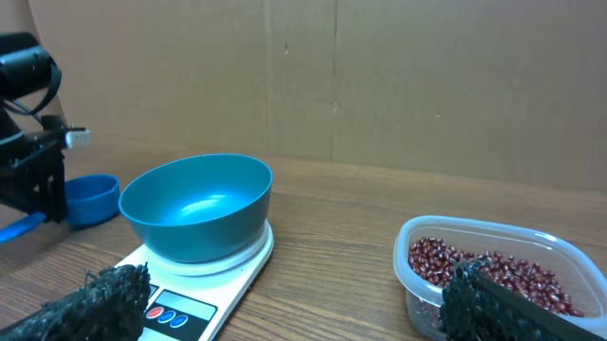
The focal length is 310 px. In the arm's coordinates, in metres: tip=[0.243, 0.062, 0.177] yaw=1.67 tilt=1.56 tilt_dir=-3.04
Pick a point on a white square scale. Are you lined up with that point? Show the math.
White square scale: pixel (199, 290)
Where the gripper would land if lowered vertically: below the image
Error right in the image ~ -0.108 m
Error up in the image ~ 0.157 m
Image right, in the arm's axes = (cos(yaw), sin(yaw)) = (cos(1.67), sin(1.67)) = (-0.099, 0.995)
Image up, in the arm's axes = (-sin(yaw), cos(yaw)) = (-0.995, -0.099)
Move = error right * image right + error up * image up = -0.108 * (-0.099, 0.995) + 0.157 * (-0.995, -0.099) = (-0.146, -0.123) m
New position = tip + move = (0.243, 0.062) + (-0.146, -0.123) = (0.097, -0.061) m
Distance to move = sqrt((-0.146)**2 + (-0.123)**2) = 0.191 m
Lined up (within 0.02 m)? 0.191 >= 0.02, so no
